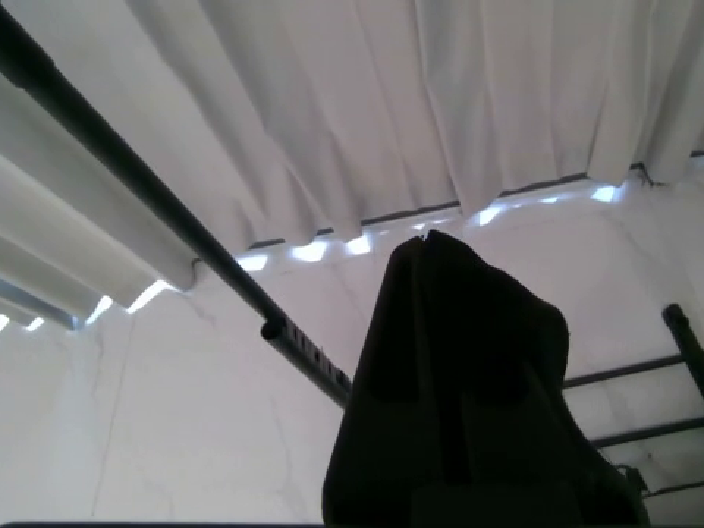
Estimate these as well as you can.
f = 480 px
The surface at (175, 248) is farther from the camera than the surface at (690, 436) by 52 centimeters.
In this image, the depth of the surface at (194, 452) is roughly 128 centimeters.
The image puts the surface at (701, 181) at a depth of 127 centimeters.
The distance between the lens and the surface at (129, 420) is 138 centimeters.
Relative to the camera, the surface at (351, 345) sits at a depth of 131 centimeters.
